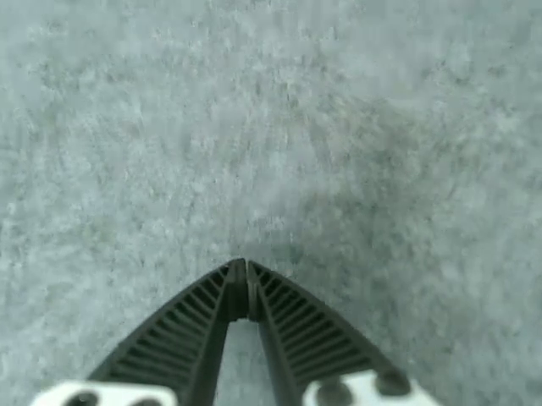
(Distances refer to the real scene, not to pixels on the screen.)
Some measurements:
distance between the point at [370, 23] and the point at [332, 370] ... 18 centimeters.
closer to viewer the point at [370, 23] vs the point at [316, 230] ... The point at [316, 230].
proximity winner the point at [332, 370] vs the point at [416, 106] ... The point at [332, 370].
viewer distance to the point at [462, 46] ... 20 centimeters.
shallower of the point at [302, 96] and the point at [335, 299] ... The point at [335, 299].
